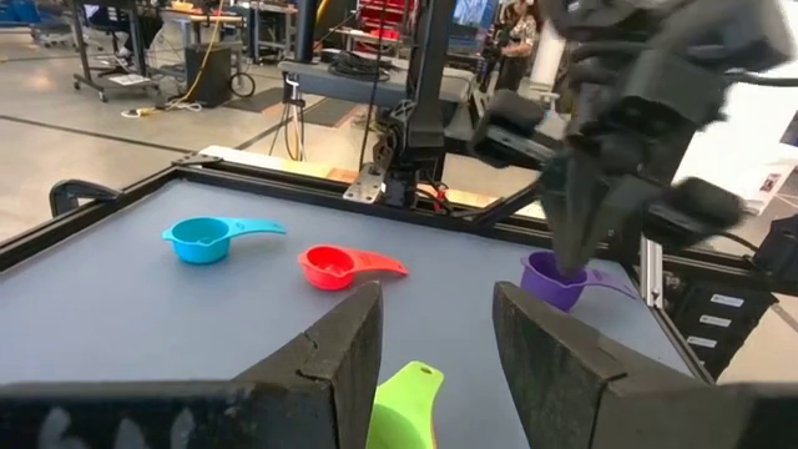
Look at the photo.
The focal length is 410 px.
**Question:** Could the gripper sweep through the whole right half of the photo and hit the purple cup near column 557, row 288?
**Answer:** Yes

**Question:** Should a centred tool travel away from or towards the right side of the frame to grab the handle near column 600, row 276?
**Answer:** Towards

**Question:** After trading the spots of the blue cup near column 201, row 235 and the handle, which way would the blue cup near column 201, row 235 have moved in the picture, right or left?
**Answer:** Right

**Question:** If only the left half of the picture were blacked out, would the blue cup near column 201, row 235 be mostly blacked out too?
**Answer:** Yes

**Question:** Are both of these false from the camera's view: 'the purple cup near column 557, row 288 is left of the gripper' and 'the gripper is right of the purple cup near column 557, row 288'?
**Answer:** Yes

